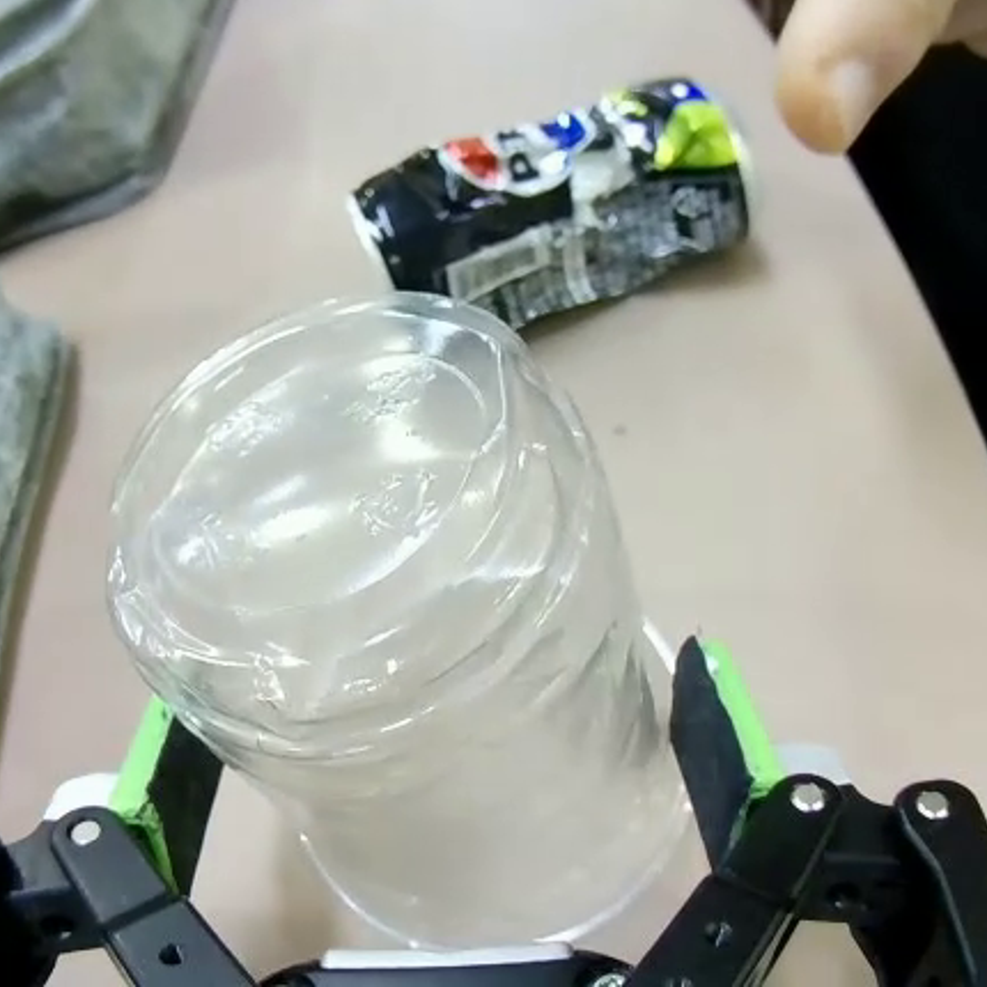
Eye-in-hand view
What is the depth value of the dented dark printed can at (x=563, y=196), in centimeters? The depth is 21.4 centimetres.
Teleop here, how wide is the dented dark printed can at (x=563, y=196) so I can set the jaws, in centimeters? Roughly 5.2 centimetres.
